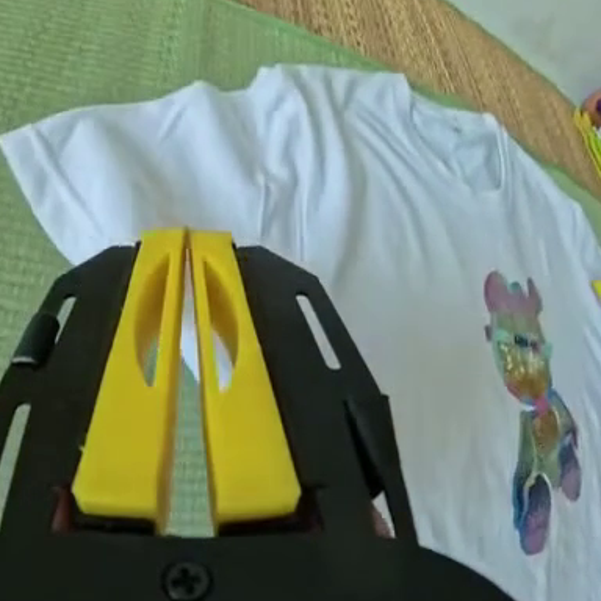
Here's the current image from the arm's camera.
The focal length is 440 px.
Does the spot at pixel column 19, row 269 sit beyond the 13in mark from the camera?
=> No
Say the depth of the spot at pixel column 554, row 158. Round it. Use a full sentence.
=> Measured from the camera, the spot at pixel column 554, row 158 is 24in away.
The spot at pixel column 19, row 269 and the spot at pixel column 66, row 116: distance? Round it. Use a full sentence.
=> The spot at pixel column 19, row 269 and the spot at pixel column 66, row 116 are 4in apart.
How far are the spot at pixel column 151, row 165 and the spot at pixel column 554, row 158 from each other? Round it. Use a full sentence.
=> Taking depth into account, the spot at pixel column 151, row 165 and the spot at pixel column 554, row 158 are 24in apart.
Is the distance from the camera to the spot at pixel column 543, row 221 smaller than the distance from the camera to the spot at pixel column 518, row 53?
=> Yes
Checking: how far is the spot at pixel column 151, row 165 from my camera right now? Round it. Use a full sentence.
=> Along the camera's viewing axis, the spot at pixel column 151, row 165 is 9in out.
